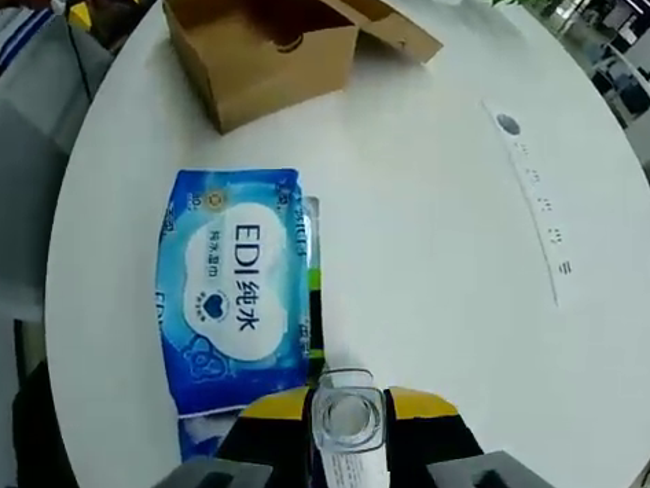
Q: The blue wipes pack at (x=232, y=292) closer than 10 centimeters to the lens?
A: No
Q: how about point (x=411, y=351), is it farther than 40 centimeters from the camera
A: No
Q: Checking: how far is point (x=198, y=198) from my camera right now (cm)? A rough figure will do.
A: ~21 centimeters
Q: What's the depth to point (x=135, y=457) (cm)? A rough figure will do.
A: ~17 centimeters
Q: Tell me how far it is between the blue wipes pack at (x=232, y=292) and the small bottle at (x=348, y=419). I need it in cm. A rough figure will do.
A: ~13 centimeters
